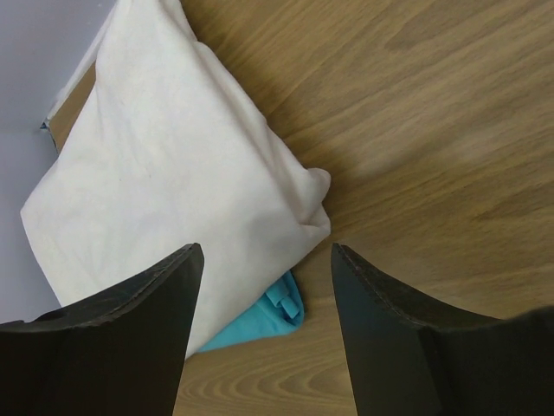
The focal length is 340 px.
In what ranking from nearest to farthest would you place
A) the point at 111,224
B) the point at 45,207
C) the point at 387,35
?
1. the point at 387,35
2. the point at 111,224
3. the point at 45,207

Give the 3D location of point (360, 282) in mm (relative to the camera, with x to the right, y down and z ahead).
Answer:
(24, 20, 100)

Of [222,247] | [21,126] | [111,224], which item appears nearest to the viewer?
[222,247]

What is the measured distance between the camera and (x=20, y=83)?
0.333 m

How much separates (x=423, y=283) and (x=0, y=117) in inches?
17.79

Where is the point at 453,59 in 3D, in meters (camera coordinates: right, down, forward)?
(0.079, -0.070, 0.152)

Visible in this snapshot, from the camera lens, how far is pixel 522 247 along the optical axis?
15.1cm

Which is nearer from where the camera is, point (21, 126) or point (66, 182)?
point (66, 182)

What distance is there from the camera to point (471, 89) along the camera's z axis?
5.94 inches

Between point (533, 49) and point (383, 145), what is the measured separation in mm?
71

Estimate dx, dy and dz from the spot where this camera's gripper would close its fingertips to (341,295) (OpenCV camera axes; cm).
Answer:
(3.0, 1.6, -1.8)

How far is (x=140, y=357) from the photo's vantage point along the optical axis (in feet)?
0.283

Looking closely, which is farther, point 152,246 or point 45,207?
point 45,207

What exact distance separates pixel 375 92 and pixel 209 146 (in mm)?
94

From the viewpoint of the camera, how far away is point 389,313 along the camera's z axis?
75 millimetres

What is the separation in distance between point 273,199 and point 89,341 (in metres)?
0.115

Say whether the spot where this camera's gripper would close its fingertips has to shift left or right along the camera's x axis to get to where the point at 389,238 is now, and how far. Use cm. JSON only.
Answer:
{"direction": "right", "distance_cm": 6.6}

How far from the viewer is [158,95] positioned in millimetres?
210

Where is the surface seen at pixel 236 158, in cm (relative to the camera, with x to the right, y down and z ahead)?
(-2.2, -2.9, 17.9)

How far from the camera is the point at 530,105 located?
140mm

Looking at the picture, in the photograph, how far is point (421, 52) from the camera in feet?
0.523

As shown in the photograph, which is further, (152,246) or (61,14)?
(61,14)

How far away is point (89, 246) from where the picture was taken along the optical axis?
0.290 m

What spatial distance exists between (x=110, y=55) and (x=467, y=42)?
8.58 inches

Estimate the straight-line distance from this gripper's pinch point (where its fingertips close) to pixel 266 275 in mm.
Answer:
41

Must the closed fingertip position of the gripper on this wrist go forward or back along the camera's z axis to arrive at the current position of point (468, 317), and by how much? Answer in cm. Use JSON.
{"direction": "back", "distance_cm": 8.0}

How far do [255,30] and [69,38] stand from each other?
0.203m
